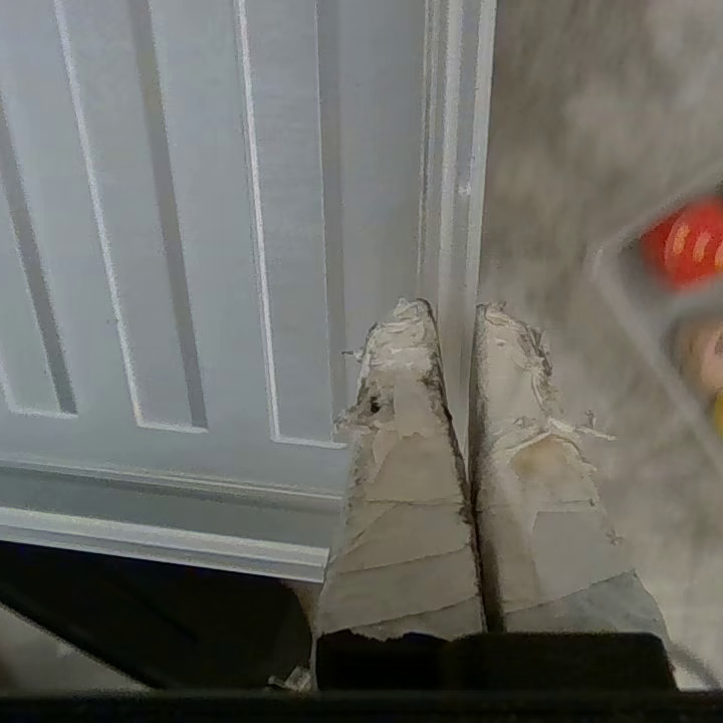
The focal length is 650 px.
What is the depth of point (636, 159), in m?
0.457
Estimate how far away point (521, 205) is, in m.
0.469
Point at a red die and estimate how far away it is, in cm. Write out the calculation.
Location: (690, 244)
Edge pixels: (676, 212), (709, 279)
Size in the image = sqrt((709 - 676)^2 + (279 - 212)^2) = 75 px
Physical size ≈ 5.0 cm
Distance = focal length * physical size / size in the image = 650 * 5.0 / 75 = 43.3 cm
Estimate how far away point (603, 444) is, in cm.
50.9
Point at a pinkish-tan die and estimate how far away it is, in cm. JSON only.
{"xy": [721, 344], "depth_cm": 43.6}
